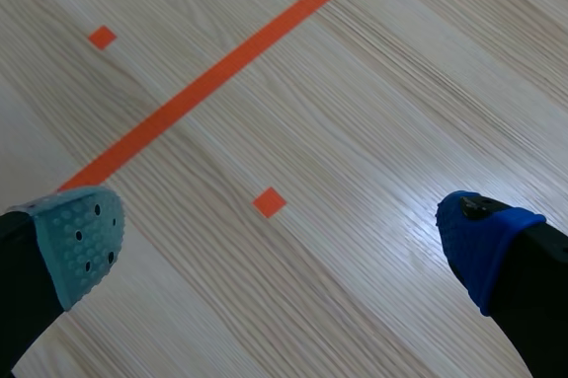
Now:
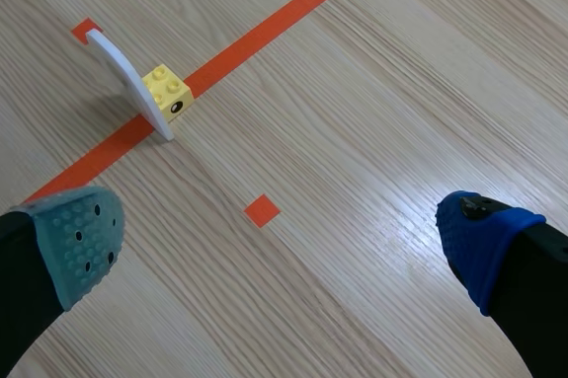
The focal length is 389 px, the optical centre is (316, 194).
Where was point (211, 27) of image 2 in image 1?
[219, 30]
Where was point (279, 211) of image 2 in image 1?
[285, 203]
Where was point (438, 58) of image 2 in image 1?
[436, 54]
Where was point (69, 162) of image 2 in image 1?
[88, 160]
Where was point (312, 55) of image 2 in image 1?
[315, 55]
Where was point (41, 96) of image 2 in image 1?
[62, 99]
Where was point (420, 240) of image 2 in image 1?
[421, 228]
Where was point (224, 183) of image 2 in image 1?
[233, 177]
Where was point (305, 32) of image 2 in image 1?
[308, 32]
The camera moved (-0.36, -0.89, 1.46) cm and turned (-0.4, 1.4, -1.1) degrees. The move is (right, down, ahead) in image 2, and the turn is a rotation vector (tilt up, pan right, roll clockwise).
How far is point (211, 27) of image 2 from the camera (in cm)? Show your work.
In image 1: (219, 30)
Lens distortion: small
With the camera's turn undone = (219, 30) rotated by (0.4, -1.4, 1.1) degrees = (212, 24)
Shift in y = 24 - 27 = -3 px, too small to triangulate
Depth ~ 33.2 cm
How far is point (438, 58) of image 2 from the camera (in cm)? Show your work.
In image 1: (436, 54)
Lens distortion: small
With the camera's turn undone = (436, 54) rotated by (0.4, -1.4, 1.1) degrees = (429, 54)
Shift in x = 429 - 438 = -9 px, too small to triangulate
Depth ~ 34.0 cm
